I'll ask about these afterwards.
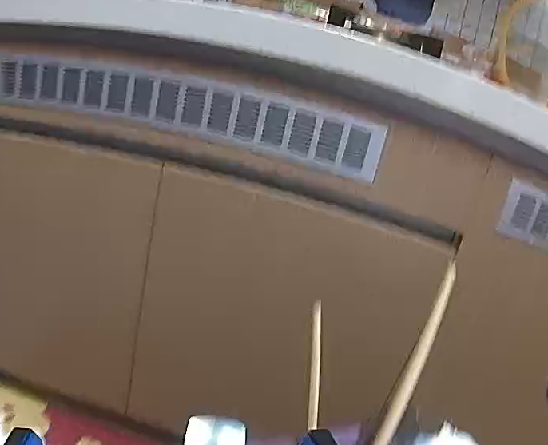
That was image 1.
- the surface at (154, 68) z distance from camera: 25.6 in.
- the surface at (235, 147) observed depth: 26.7 in.
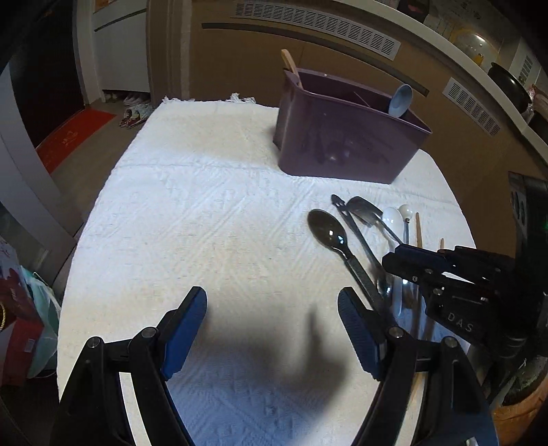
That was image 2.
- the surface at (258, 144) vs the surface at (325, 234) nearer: The surface at (325, 234).
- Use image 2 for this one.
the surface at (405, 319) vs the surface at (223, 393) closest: The surface at (223, 393).
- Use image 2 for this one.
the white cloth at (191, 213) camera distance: 7.6 in.
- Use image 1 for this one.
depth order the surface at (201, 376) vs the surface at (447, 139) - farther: The surface at (201, 376).
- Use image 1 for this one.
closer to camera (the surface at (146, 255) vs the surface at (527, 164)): The surface at (527, 164).
